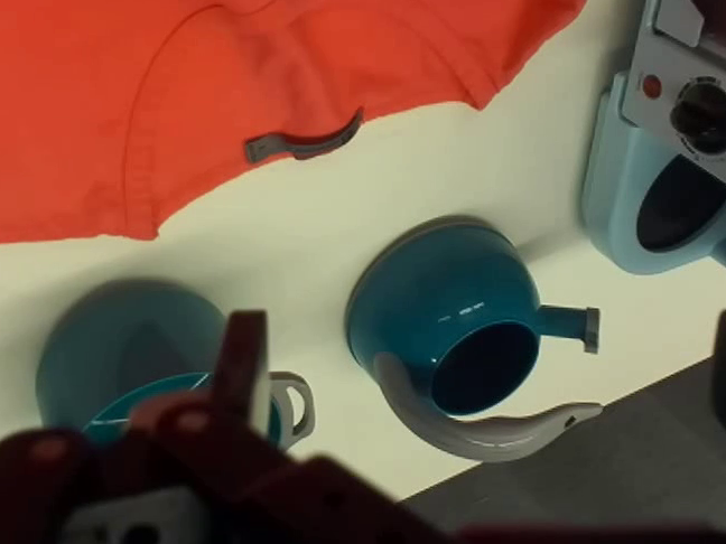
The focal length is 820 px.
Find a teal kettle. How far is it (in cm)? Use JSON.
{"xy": [439, 290], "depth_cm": 48.2}
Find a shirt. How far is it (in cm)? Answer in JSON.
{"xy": [31, 57], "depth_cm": 34.0}
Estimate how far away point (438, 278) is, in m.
0.486
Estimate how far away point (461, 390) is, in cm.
51.6
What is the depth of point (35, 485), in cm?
10.1
